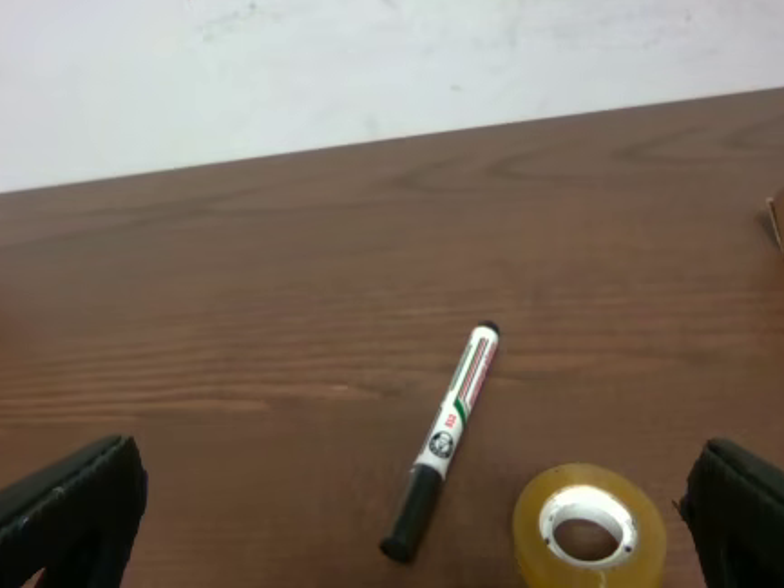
> The tape roll should sit in the middle of the final image. Adding canvas is not allowed, only trimming: which side, right or left?
Options: right | left
left
> Suppose the tape roll gets nudged to the right in the picture; would it end up more centred?
Options: no | yes
no
